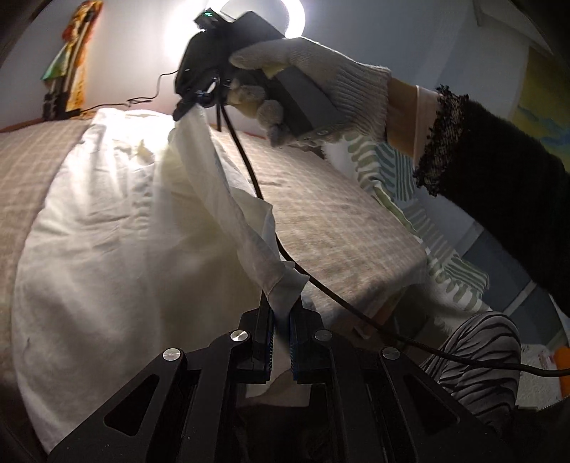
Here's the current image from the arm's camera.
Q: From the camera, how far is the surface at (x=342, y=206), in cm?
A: The surface at (x=342, y=206) sits about 47.3 cm away.
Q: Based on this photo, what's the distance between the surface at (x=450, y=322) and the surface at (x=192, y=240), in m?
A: Estimated: 0.717 m.
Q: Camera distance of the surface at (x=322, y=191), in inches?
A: The surface at (x=322, y=191) sits about 19.7 in away.
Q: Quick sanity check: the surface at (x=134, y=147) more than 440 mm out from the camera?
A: Nope.
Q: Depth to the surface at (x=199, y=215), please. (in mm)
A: 221 mm.
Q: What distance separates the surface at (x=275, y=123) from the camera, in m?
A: Roughly 0.154 m from the viewpoint.
